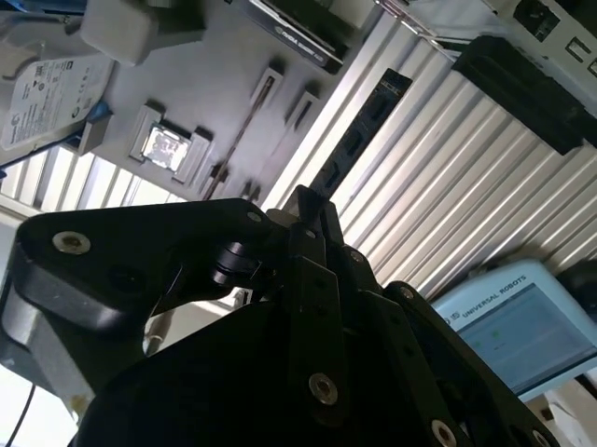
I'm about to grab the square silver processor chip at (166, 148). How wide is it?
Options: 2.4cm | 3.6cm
3.6cm
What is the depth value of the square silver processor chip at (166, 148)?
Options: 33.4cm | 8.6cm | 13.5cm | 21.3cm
33.4cm
